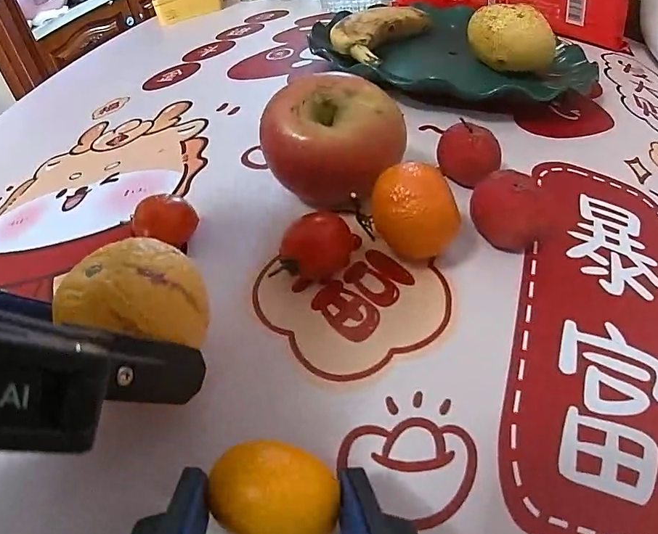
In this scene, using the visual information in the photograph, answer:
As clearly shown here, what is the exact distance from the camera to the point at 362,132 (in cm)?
17.5

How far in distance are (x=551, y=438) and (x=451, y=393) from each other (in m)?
0.038

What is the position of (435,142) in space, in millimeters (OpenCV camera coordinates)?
(62, -74, 246)

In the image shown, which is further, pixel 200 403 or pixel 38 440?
pixel 200 403

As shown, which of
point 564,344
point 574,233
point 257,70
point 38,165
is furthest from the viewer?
point 257,70

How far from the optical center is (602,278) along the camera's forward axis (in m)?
0.170

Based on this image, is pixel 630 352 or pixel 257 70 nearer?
pixel 630 352

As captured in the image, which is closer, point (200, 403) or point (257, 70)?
point (200, 403)

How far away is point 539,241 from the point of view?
0.186 m

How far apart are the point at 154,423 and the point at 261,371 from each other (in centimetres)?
4.3

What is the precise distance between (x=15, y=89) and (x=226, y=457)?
140.9 cm

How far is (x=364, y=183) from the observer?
7.34 inches

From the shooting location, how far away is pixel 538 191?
17.3 cm

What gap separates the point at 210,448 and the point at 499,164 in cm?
18.1

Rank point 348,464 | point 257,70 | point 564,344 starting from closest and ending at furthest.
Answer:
1. point 348,464
2. point 564,344
3. point 257,70

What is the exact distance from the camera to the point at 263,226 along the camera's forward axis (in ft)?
0.673

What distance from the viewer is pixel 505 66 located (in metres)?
0.296

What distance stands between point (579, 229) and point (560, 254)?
2.4 centimetres

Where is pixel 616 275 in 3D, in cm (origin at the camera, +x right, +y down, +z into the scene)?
(13.0, -0.4, 17.1)

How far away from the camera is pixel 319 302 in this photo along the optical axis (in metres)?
0.171

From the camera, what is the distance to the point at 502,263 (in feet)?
0.585

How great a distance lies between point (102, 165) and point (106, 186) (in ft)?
0.112

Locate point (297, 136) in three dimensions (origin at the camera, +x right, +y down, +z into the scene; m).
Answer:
(-0.012, -0.054, 0.176)
